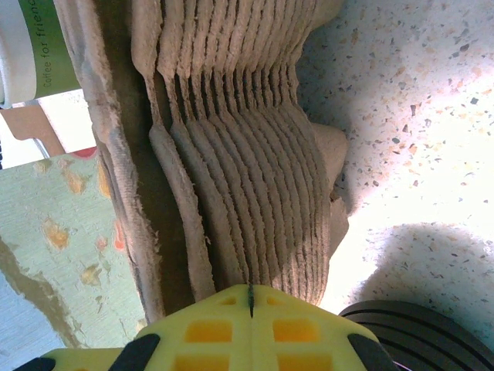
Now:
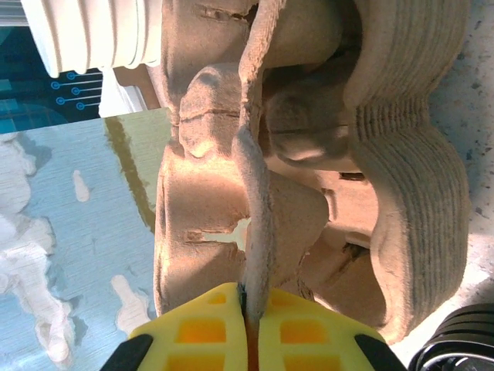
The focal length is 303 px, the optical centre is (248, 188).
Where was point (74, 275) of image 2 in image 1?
out of view
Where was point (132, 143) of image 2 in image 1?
out of view
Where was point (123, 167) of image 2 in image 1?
out of view
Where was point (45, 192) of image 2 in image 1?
out of view
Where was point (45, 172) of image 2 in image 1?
out of view
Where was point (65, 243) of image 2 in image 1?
out of view
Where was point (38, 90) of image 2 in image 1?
out of view
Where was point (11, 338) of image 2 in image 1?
out of view
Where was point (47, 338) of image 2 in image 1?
out of view
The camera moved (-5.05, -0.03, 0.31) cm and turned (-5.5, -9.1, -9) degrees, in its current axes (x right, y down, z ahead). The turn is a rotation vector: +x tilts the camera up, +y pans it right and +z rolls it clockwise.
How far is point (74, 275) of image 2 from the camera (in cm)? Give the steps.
Match in image 1: out of view, so can't triangulate
Depth by eye ≈ 19.3 cm
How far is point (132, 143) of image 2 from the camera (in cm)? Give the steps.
Match in image 1: out of view, so can't triangulate
Depth by eye ≈ 21.7 cm
